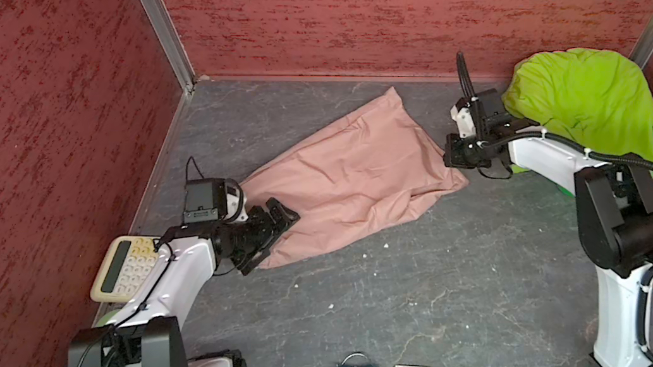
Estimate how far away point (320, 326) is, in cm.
83.7
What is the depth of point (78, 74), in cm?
83.0
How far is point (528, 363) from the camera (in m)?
0.801
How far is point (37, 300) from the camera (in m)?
0.738
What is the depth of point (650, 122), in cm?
101.5
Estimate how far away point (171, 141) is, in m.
1.155
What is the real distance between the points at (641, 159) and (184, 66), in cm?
108.5
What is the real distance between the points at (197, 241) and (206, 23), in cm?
69.4
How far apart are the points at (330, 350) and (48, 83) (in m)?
0.660
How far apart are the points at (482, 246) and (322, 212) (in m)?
0.337
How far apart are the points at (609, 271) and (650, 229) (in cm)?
7.2
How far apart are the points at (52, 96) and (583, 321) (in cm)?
101.7
